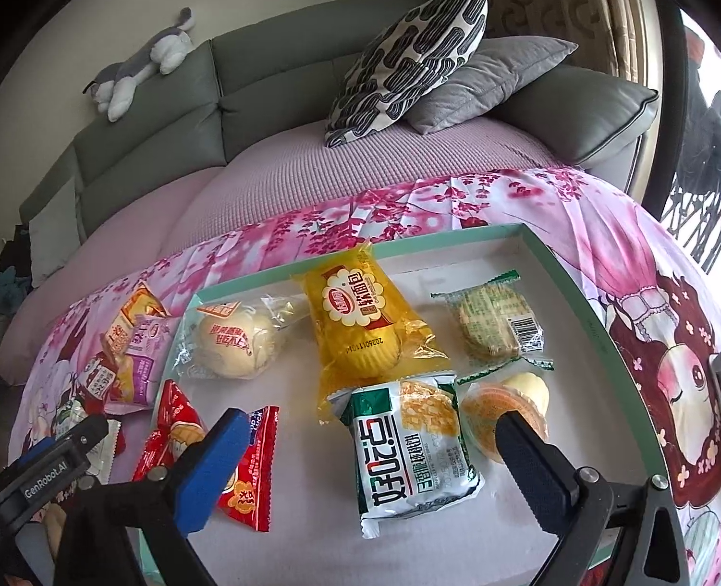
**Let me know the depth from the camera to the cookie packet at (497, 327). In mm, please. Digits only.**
158

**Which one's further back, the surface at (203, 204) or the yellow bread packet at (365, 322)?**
surface at (203, 204)

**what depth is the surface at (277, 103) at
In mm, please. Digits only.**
748

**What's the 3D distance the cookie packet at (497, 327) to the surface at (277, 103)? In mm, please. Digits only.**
910

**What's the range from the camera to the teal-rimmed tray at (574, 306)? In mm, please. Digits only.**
161

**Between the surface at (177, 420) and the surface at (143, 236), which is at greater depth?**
surface at (143, 236)

